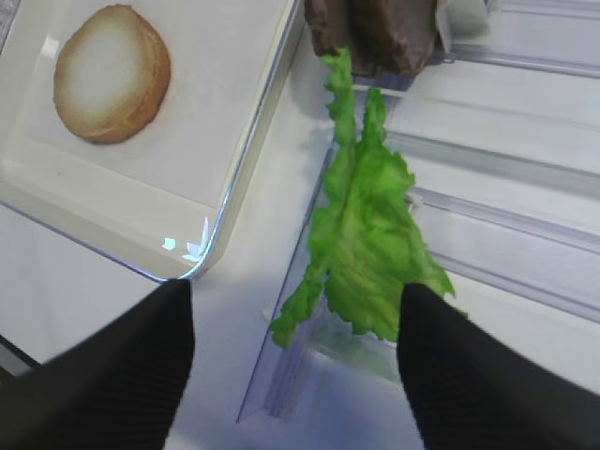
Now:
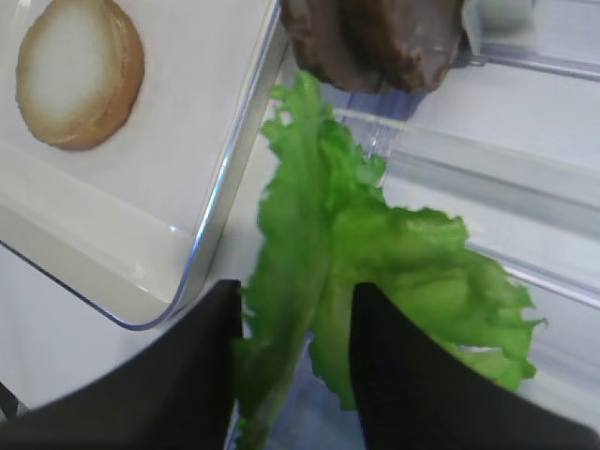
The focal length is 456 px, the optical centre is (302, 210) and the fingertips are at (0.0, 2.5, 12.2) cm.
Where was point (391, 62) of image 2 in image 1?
[386, 45]
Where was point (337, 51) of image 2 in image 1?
[345, 40]
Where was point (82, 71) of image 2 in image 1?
[117, 75]
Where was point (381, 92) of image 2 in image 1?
[375, 76]
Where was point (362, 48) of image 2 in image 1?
[363, 39]
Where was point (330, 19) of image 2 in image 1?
[341, 15]
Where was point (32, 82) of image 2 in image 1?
[69, 86]
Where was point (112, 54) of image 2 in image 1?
[145, 60]
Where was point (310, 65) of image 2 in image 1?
[326, 49]
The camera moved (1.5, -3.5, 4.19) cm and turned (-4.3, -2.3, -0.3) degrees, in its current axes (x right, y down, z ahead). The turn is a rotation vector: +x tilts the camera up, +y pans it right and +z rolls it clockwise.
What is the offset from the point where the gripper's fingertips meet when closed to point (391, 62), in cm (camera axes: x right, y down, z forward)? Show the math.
In image 1: (386, 45)
Lens distortion: small
With the camera's turn undone = (386, 45) rotated by (4.3, 2.3, 0.3) degrees = (409, 4)
Parallax in y = 4 - 62 = -58 px
Pixels from centre = 4 - 210 = -206 px
Depth = (focal length · move down - pixels from centre · move ahead) / parallax = (456 · (-3.5) - (-206) · 4.19) / (-58) = (-1596 - (-863.14)) / (-58) = -732.86 / (-58) = 12.6 cm
Right of the camera = (x - centre x) · depth / focal length = (391 - 302) · 12.6 / 456 = 2.5 cm
Down from the camera = (y - centre y) · depth / focal length = (62 - 210) · 12.6 / 456 = -4.1 cm
Offset = (right, down, depth) - fingertips = (2.5, -4.1, 12.6) - (0.0, 2.5, 12.2) = (2.5, -6.6, 0.4) cm
Between the fingers? no
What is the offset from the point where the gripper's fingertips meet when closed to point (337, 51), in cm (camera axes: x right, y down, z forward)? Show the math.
In image 1: (345, 40)
Lens distortion: small
With the camera's turn undone = (345, 40) rotated by (4.3, 2.3, 0.3) degrees = (366, -1)
Parallax in y = -1 - 51 = -52 px
Pixels from centre = -1 - 210 = -211 px
Depth = (focal length · move down - pixels from centre · move ahead) / parallax = (456 · (-3.5) - (-211) · 4.19) / (-52) = (-1596 - (-884.09)) / (-52) = -711.91 / (-52) = 13.7 cm
Right of the camera = (x - centre x) · depth / focal length = (337 - 302) · 13.7 / 456 = 1.1 cm
Down from the camera = (y - centre y) · depth / focal length = (51 - 210) · 13.7 / 456 = -4.8 cm
Offset = (right, down, depth) - fingertips = (1.1, -4.8, 13.7) - (0.0, 2.5, 12.2) = (1.1, -7.3, 1.5) cm
Between the fingers? no
